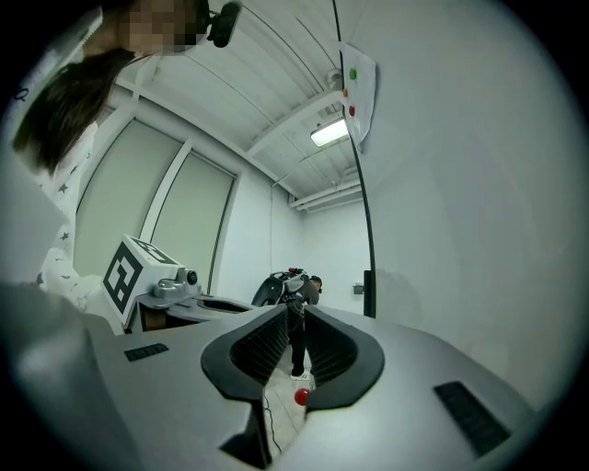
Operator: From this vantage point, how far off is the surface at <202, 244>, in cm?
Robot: 150.2 centimeters
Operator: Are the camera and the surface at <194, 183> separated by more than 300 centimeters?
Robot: no
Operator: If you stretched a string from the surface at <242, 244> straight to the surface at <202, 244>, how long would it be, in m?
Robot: 0.493 meters
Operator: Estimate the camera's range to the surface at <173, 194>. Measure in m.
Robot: 1.264 meters
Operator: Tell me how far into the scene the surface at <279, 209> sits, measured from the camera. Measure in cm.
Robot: 245.0 centimeters
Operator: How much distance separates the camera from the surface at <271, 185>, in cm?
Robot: 238.5 centimeters
